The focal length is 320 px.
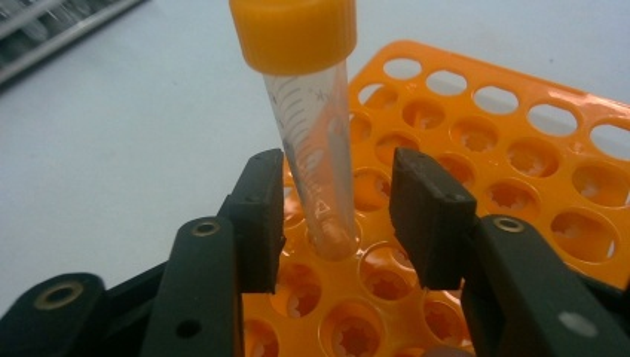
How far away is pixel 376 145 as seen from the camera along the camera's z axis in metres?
0.133

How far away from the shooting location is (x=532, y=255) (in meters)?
0.061

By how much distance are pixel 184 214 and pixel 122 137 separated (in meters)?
0.089

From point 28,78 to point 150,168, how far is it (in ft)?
0.596

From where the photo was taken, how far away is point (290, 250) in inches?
4.49

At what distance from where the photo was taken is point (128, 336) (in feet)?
0.200

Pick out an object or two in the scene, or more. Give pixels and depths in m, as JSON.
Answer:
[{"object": "orange rack", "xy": [520, 185], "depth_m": 0.116}, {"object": "tube", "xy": [312, 140], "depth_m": 0.068}]

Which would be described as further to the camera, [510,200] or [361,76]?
[361,76]

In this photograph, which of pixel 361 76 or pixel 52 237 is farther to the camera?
pixel 52 237

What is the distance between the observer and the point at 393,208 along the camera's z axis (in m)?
0.097

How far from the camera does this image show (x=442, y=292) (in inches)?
3.98

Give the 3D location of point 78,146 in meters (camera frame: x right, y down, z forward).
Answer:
(-0.169, -0.023, 0.229)

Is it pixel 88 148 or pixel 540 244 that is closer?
pixel 540 244

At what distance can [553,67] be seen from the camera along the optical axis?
0.675ft

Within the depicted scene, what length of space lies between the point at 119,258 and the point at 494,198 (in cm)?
18.7

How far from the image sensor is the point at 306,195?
0.077 m

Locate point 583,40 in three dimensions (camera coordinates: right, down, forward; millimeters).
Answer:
(180, -92, 215)

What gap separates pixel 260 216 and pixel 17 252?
0.203 meters
